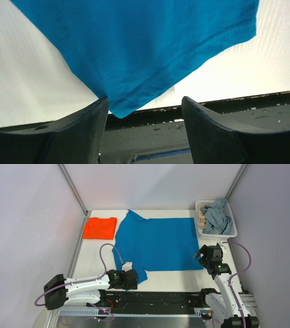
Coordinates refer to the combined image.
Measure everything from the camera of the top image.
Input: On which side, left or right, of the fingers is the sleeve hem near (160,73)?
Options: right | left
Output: right
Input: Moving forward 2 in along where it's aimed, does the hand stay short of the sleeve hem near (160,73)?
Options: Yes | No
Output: No
